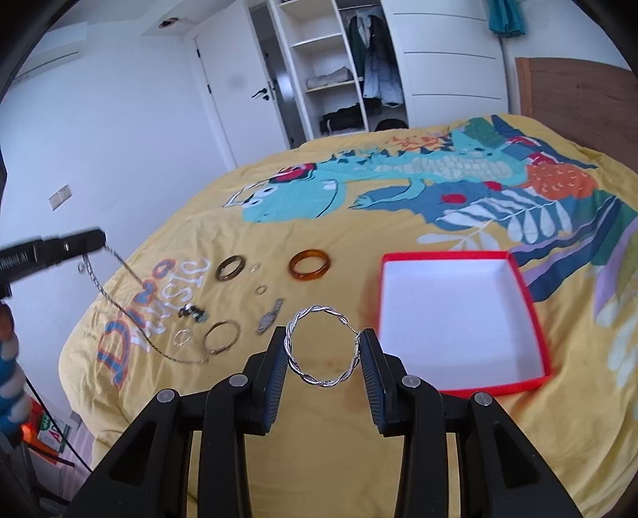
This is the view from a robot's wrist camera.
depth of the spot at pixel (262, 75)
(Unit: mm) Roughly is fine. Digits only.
1405

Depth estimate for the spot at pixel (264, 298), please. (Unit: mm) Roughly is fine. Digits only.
412

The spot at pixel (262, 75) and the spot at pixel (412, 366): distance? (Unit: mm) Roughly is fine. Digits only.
2069

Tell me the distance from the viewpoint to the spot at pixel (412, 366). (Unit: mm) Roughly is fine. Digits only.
260

